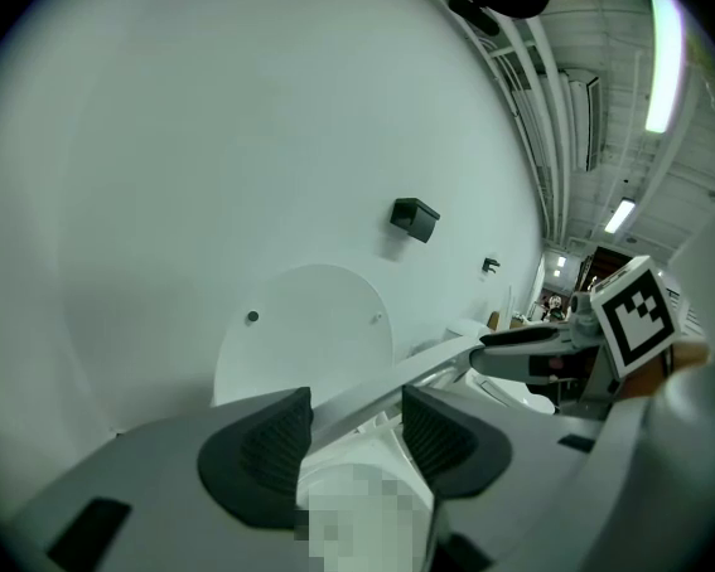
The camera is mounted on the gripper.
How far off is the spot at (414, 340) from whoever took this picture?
43.2 inches

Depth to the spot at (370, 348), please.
15.8 inches

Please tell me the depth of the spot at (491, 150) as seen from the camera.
41.4 inches

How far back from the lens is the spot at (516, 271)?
87.1 inches

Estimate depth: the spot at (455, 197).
36.8 inches

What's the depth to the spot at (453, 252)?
41.9 inches

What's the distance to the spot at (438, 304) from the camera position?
44.6 inches

